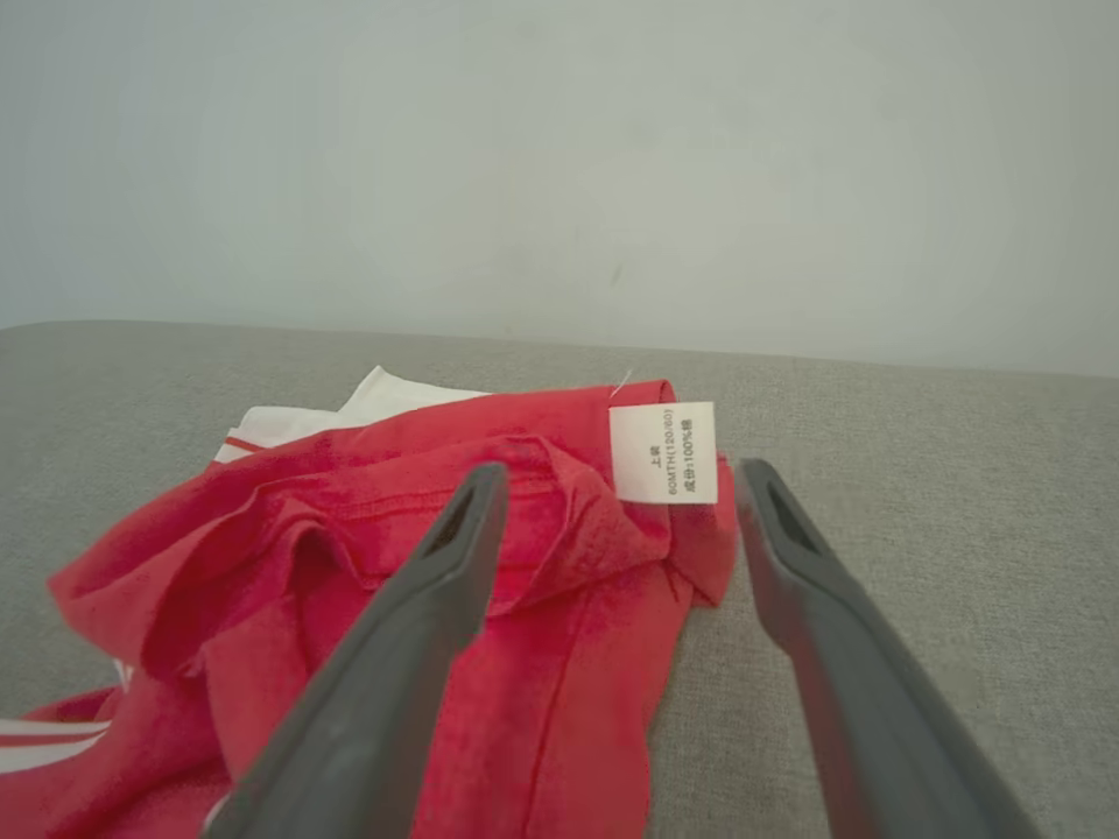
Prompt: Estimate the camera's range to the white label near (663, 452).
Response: approx. 15.9 centimetres

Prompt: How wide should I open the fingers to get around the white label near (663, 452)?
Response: approx. 3.1 centimetres

